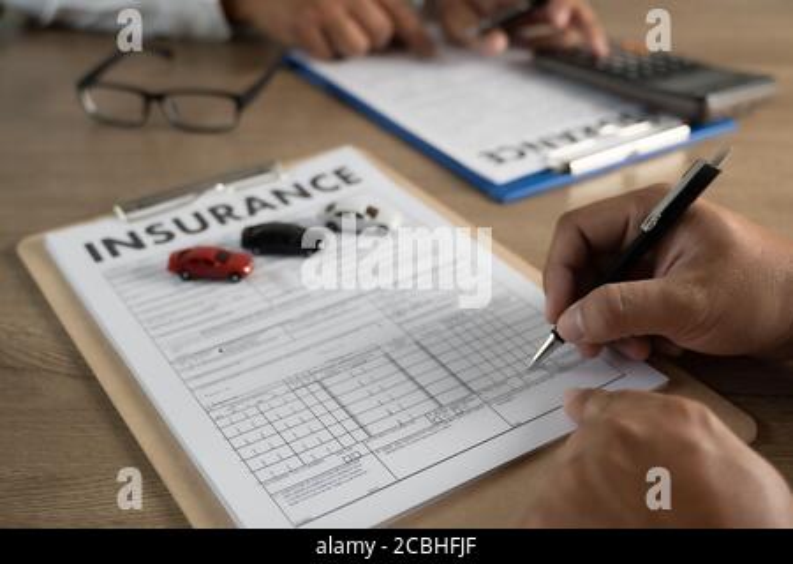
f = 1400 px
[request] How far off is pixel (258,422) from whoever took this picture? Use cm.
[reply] 72.3
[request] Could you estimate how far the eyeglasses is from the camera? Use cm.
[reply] 103.2
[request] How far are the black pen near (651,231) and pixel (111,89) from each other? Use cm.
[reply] 47.8
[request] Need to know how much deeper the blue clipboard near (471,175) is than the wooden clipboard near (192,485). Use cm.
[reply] 23.1
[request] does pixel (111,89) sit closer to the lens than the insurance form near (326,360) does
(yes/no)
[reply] no
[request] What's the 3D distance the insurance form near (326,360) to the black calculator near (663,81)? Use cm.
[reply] 37.8
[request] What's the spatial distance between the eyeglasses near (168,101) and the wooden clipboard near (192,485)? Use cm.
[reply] 41.6
